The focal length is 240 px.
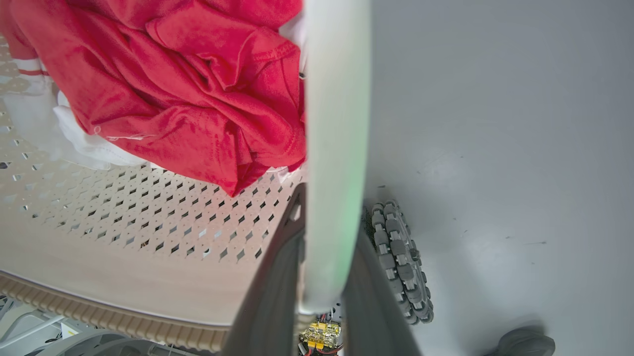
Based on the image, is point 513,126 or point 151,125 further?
point 513,126

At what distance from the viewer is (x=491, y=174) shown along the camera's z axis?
1.441ft

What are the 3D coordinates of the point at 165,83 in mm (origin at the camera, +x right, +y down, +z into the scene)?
(-93, -57, 150)

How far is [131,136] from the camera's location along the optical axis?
0.161m

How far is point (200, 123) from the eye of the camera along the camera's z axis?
0.523 ft

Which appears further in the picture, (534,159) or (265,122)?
(534,159)

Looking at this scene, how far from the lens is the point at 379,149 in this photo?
426mm

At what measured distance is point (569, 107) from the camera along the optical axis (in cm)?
36.8

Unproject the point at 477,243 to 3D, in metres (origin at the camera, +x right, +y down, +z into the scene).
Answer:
(0.325, 0.136, 0.483)

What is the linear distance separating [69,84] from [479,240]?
0.619 meters

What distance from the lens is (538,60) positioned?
13.65 inches

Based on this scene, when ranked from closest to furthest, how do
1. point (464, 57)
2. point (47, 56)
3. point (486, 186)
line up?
point (47, 56) < point (464, 57) < point (486, 186)

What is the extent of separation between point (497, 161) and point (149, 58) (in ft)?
1.689

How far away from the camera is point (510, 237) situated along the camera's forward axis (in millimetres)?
467

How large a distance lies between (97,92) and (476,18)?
1.452ft

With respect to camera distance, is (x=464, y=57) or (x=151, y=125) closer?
(x=151, y=125)

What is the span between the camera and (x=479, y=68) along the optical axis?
0.360 m

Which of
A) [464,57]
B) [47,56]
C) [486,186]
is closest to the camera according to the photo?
[47,56]

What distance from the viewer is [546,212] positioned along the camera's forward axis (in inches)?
17.00

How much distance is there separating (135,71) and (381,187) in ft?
1.328

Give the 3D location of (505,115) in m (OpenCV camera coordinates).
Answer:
(0.313, -0.099, 0.392)

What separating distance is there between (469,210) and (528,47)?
11.16 inches

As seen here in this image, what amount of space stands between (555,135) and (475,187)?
14.8cm
